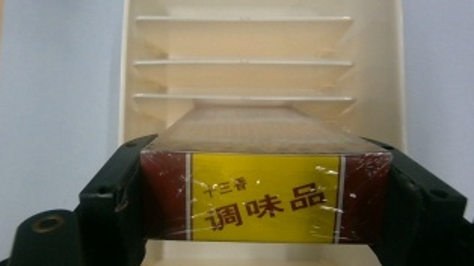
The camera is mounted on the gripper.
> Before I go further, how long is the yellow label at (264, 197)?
Somewhere around 3.6 centimetres.
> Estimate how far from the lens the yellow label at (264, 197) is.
Its depth is about 7.9 centimetres.
